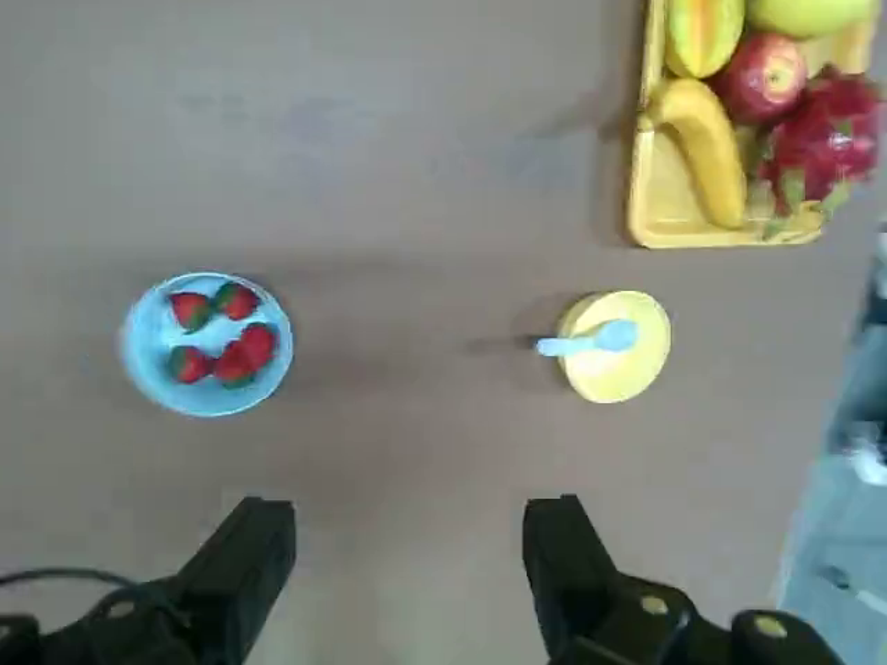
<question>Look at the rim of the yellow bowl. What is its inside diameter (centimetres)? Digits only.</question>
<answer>10.8</answer>
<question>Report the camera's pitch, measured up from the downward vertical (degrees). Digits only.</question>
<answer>23</answer>
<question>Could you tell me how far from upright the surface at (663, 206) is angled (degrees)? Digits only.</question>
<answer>88</answer>
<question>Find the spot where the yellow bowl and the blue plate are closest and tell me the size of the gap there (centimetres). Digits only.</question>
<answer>25.6</answer>
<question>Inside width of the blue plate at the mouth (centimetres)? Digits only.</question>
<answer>11.2</answer>
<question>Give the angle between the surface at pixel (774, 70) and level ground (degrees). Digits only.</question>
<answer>9</answer>
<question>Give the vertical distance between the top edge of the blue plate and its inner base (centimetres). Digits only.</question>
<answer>3.8</answer>
